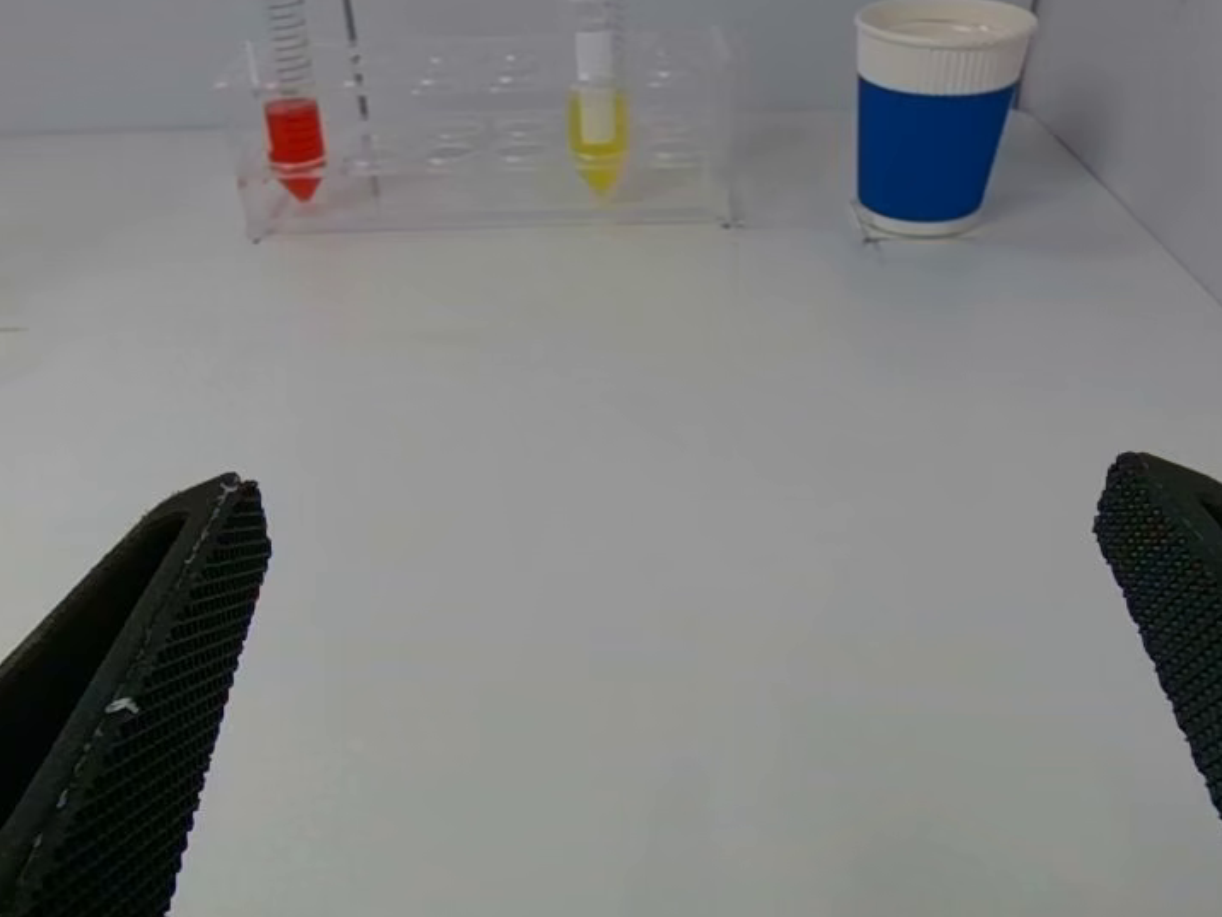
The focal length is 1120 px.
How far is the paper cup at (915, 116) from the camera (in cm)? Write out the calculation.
Real size ≈ 6.3 cm
Edges: (859, 116), (1006, 116)
Size in pixels = 1006 - 859 = 147 px
Distance = focal length × real size / size in pixels = 1120 × 6.3 / 147 = 48.0 cm
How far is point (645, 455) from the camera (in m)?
0.39
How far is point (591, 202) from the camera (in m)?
0.55
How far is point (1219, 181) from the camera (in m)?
0.46
